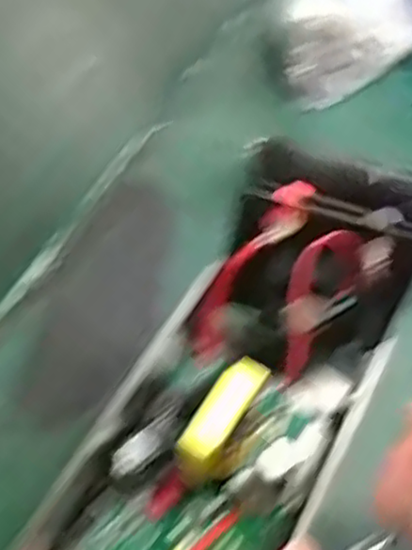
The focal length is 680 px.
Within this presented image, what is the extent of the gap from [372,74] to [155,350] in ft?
0.96

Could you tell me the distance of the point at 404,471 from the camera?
10.05 inches

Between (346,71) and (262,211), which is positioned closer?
(262,211)

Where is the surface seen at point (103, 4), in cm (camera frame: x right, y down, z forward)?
(-18.3, -48.5, 119.5)

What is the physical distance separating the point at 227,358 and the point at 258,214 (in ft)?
0.26

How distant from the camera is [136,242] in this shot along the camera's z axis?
1.437ft

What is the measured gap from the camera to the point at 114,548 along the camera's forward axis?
32.2cm

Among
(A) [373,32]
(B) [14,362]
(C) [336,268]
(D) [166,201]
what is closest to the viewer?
(C) [336,268]

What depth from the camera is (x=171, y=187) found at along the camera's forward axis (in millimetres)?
478

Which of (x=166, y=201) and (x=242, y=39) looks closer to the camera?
(x=166, y=201)

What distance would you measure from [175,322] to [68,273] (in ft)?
0.32

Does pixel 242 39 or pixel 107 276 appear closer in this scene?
pixel 107 276

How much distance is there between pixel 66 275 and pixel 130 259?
0.04 m

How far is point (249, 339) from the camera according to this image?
15.40 inches

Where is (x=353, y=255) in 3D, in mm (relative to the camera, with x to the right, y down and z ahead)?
(72, -10, 330)

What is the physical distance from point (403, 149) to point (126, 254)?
0.728 feet

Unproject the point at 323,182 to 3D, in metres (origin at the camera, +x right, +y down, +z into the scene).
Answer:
(0.075, -0.059, 0.429)

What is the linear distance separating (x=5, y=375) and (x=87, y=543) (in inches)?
4.16

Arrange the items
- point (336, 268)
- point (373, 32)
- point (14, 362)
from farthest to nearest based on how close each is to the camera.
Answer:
1. point (373, 32)
2. point (14, 362)
3. point (336, 268)

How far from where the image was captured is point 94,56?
1.25m

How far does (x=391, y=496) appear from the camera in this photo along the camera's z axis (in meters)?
0.26

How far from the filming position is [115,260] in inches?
16.65

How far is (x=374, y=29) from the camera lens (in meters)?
0.52
